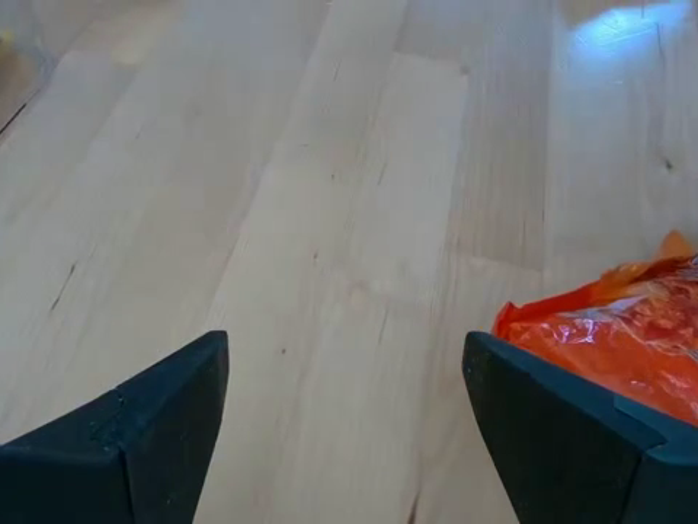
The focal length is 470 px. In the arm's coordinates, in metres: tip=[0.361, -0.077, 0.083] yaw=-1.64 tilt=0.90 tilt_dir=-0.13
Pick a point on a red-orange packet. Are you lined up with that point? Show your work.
Red-orange packet: pixel (624, 342)
Where the gripper would land if lowered straight down: (311, 434)
Error right in the image ≈ 0.102 m
Error up in the image ≈ 0.019 m
Image right, in the arm's axes = (cos(yaw), sin(yaw)) = (cos(-1.64), sin(-1.64)) = (-0.069, -0.998)
Image up, in the arm's axes = (-sin(yaw), cos(yaw)) = (0.998, -0.069)
Move = error right × image right + error up × image up = 0.102 × (-0.069, -0.998) + 0.019 × (0.998, -0.069) = (0.012, -0.103) m
Target = tip + move = (0.361, -0.077) + (0.012, -0.103) = (0.373, -0.180) m
Distance to move = √(0.012² + (-0.103)²) = 0.104 m
Lined up (within 0.02 m)? 0.104 ≥ 0.02, so no
